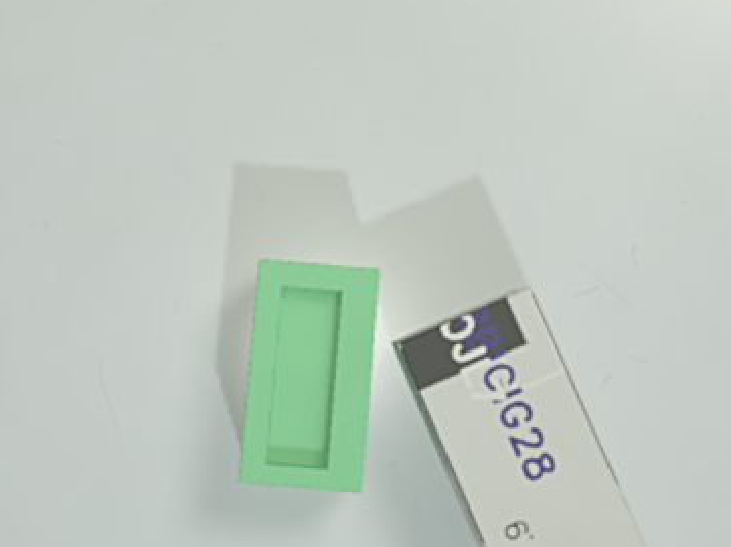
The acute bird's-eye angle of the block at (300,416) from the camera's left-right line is 85 degrees.
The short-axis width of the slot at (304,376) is 1.8 cm.
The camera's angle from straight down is 3 degrees.
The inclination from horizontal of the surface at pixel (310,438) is 0 degrees.
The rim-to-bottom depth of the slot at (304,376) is 0.6 cm.
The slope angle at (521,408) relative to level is 0 degrees.
